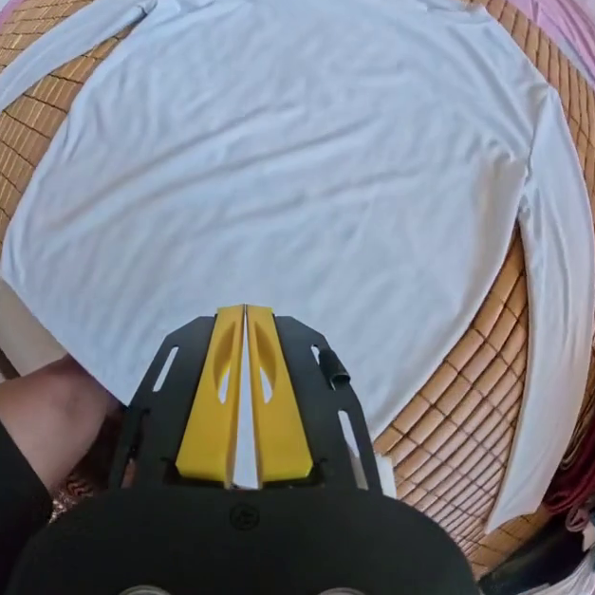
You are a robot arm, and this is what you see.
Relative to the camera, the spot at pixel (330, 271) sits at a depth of 209 millimetres.
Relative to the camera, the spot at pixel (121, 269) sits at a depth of 204 millimetres.
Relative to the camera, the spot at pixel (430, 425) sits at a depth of 226 millimetres.
